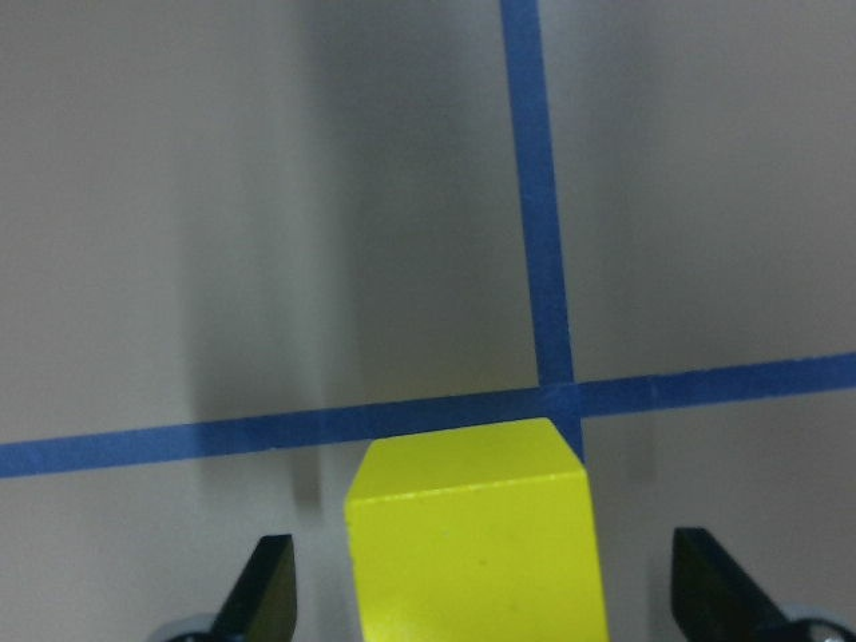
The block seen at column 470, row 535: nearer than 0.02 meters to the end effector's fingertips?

no

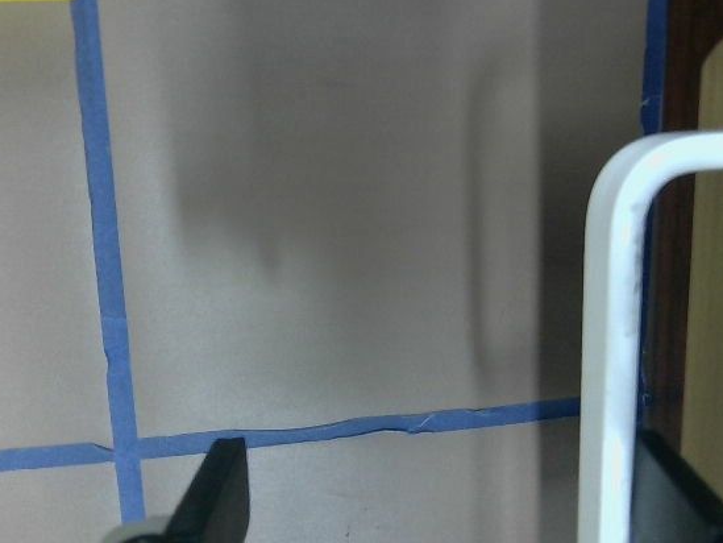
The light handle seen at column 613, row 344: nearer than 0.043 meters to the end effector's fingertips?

no

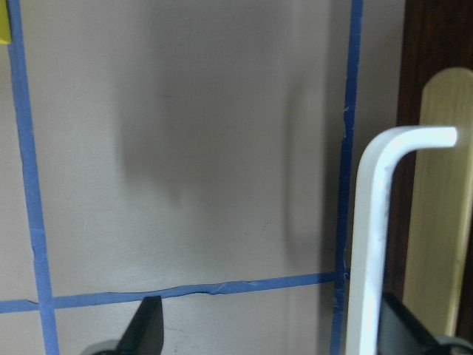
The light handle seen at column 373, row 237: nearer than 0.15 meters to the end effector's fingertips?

yes

